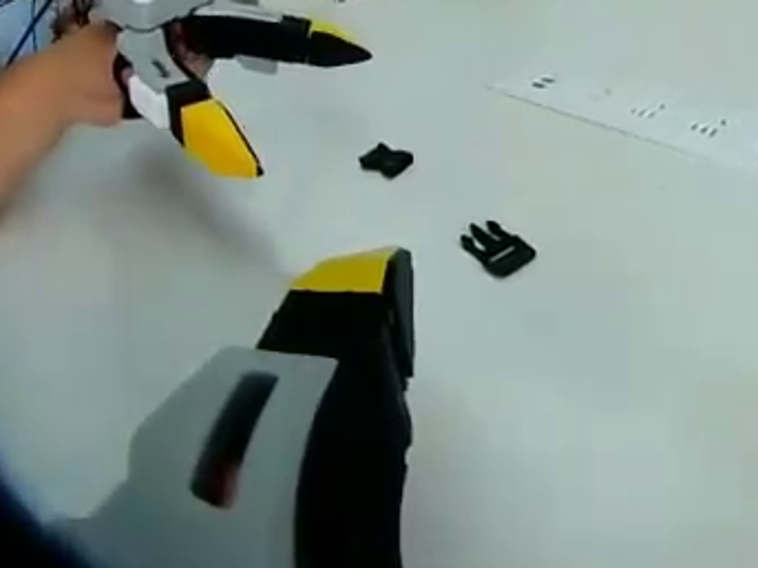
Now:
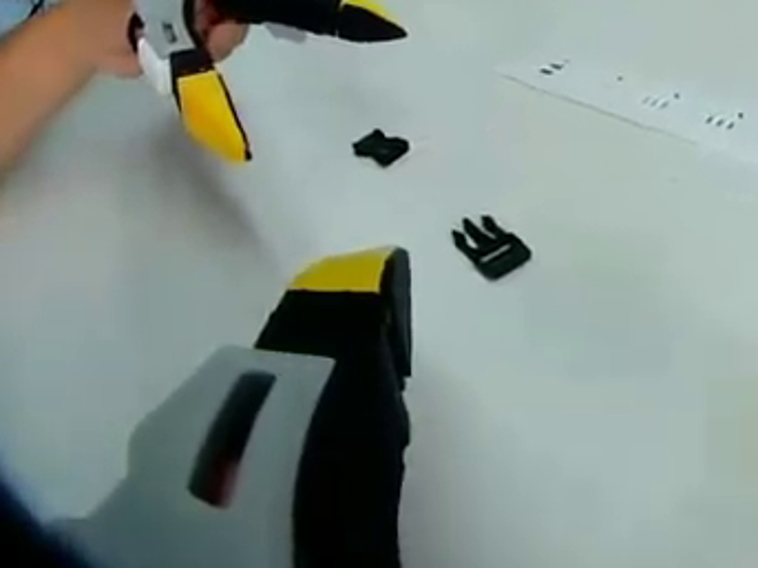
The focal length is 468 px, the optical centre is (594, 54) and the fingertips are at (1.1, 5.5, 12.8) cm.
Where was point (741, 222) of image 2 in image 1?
[730, 224]
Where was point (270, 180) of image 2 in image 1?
[281, 195]
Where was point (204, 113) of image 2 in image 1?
[209, 137]
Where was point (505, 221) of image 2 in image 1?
[509, 225]
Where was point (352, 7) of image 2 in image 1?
[321, 34]
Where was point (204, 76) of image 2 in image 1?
[204, 104]
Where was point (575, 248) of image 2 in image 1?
[575, 251]
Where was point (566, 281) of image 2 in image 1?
[568, 282]
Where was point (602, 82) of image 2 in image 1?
[590, 95]
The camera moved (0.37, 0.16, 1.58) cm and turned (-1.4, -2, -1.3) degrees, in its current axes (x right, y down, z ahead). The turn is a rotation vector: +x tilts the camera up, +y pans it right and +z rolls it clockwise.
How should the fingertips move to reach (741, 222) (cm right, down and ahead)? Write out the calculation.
Match in image 1: (730, 224)
Lens distortion: too large to triangulate
Depth by eye ≈ 17.4 cm
Right of the camera ≈ 6.0 cm
Down from the camera ≈ 6.8 cm
From the fingertips = (right, down, depth) - fingertips = (6.0, 6.8, 17.4) - (1.1, 5.5, 12.8) = (4.9, 1.3, 4.6) cm
Would the fingertips close on that exact spot? no
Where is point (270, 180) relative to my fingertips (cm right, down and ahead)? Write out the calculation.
Match in image 1: (281, 195)
Lens distortion: too large to triangulate
Depth by eye ≈ 19.6 cm
Right of the camera ≈ -17.0 cm
Down from the camera ≈ 6.6 cm
From the fingertips = (right, down, depth) - fingertips = (-17.0, 6.6, 19.6) - (1.1, 5.5, 12.8) = (-18.1, 1.1, 6.8) cm
Would the fingertips close on that exact spot? no
